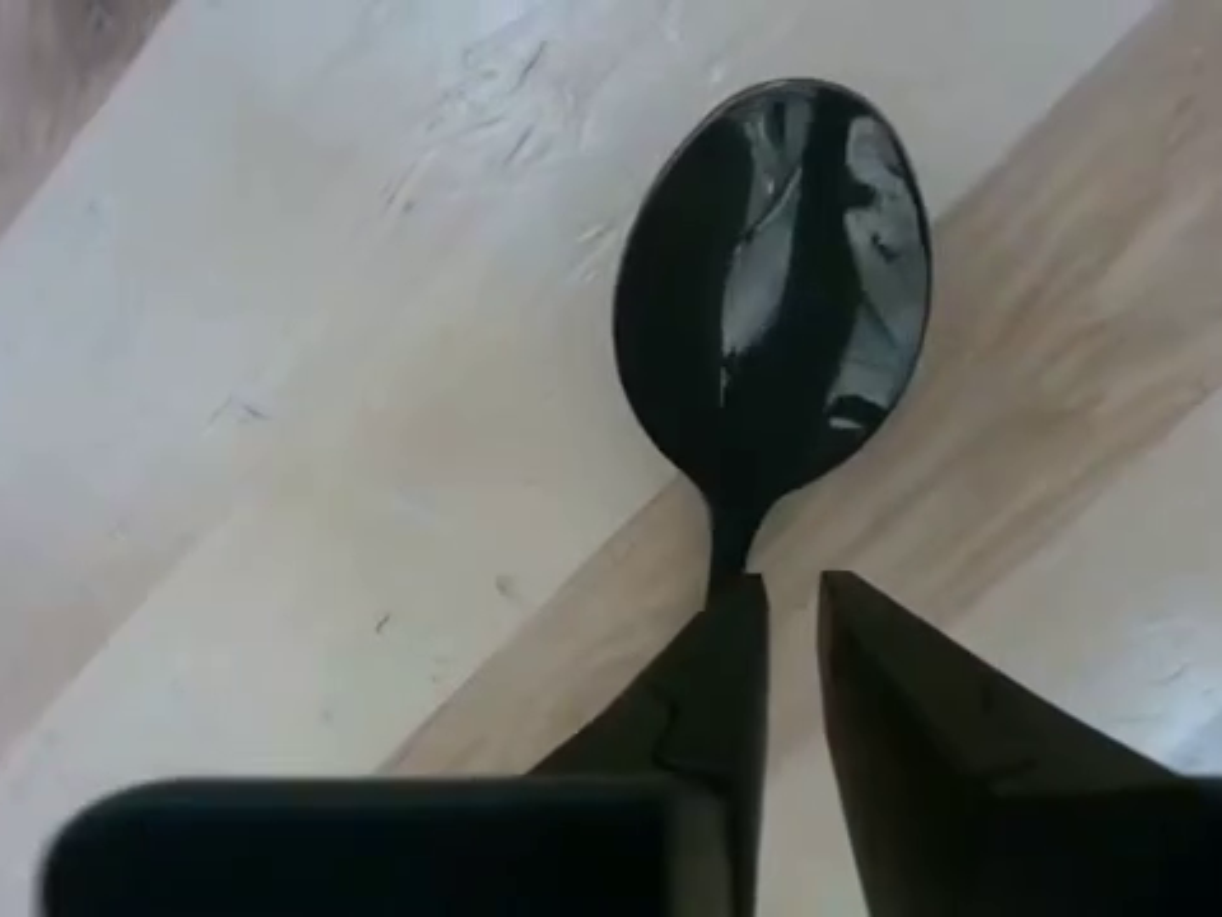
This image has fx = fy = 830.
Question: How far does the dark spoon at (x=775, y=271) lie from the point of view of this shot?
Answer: Around 3.9 in.

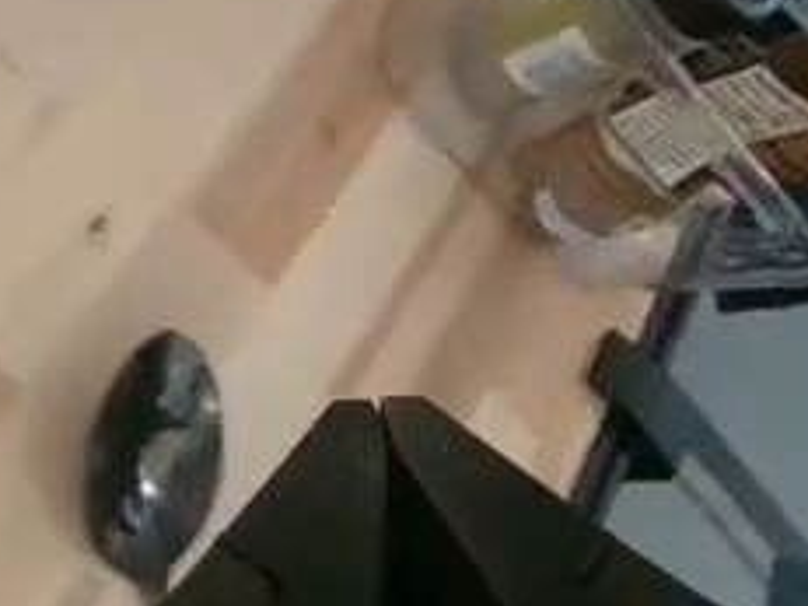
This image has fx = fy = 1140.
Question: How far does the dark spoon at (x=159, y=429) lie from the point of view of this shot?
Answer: Around 11.7 in.

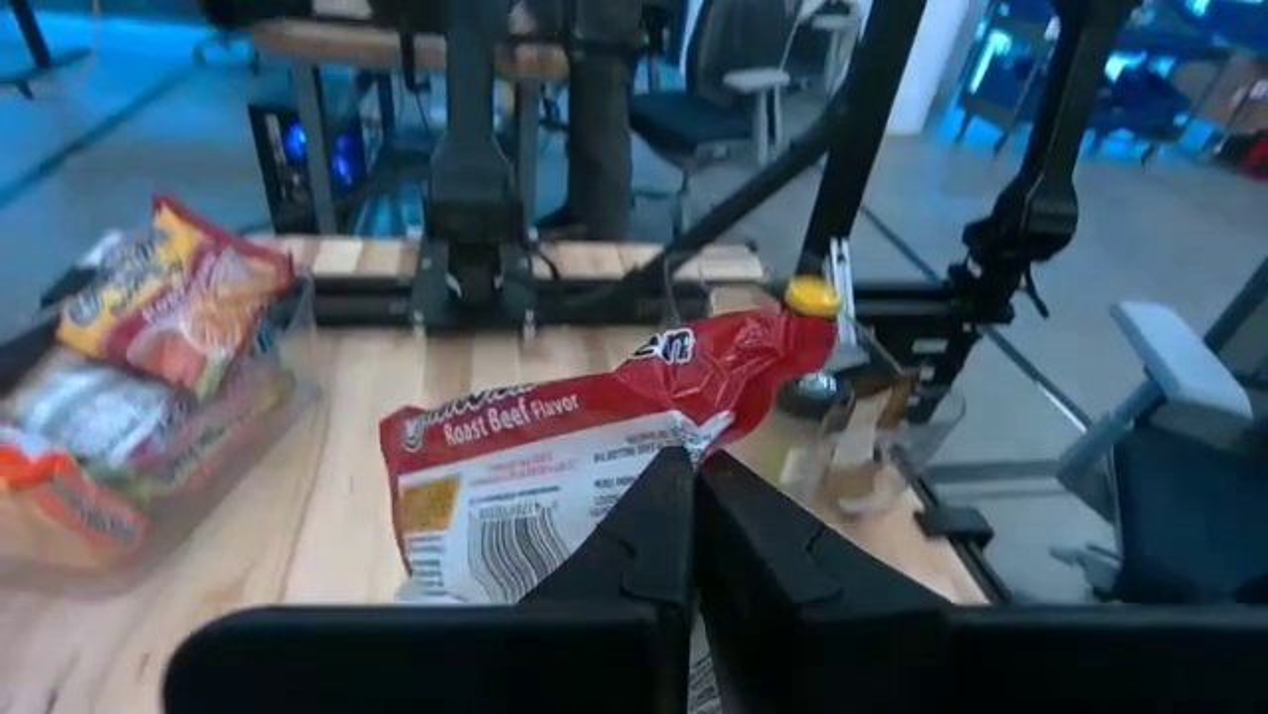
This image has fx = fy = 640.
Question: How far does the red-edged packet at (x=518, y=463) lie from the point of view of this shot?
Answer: Around 4.8 in.

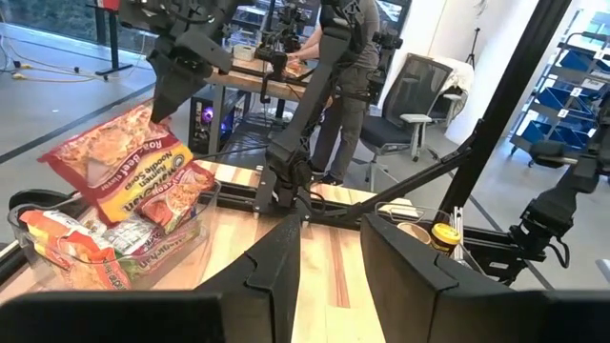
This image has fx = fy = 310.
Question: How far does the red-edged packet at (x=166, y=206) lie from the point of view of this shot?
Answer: Around 17.9 in.

